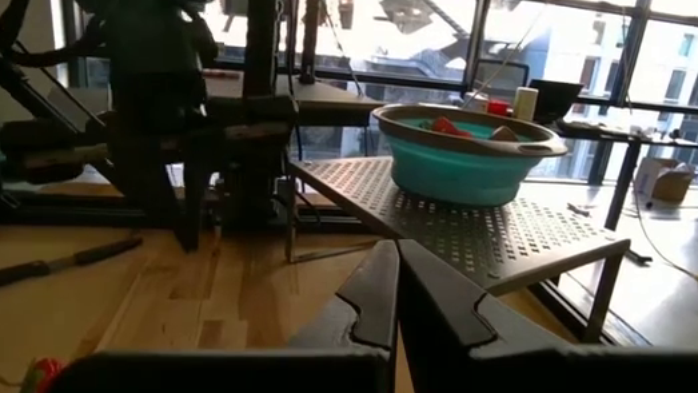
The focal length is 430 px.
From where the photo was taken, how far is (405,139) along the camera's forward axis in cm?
41.6

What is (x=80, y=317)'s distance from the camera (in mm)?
438

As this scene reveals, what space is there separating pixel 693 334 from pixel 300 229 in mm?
2235

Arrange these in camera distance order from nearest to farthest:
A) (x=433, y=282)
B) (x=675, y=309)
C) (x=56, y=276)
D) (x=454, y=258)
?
1. (x=433, y=282)
2. (x=454, y=258)
3. (x=56, y=276)
4. (x=675, y=309)

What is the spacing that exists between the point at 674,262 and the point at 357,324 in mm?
3476

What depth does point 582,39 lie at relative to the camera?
11.268ft

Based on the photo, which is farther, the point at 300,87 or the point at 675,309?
the point at 675,309

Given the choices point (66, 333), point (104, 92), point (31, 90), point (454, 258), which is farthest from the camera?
point (104, 92)

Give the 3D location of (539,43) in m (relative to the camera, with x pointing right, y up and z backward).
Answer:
(1.555, 1.244, -3.413)

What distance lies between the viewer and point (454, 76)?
342.6 centimetres

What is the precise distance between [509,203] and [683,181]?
13.824ft

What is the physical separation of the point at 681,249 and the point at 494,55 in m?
1.962

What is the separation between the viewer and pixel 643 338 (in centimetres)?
194.7

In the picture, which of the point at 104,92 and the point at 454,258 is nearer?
the point at 454,258

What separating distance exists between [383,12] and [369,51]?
1.005 ft

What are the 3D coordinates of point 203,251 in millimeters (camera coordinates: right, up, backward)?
(-196, -74, -590)

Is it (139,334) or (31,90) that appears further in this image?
(31,90)

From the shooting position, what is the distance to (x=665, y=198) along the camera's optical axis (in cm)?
372.0

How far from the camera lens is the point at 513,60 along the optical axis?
342.9cm

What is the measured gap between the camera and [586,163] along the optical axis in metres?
3.642

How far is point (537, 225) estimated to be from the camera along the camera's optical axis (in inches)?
16.63

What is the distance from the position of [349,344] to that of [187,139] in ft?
0.854

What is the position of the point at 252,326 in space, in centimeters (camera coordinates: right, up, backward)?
(-9.8, -13.4, -45.2)
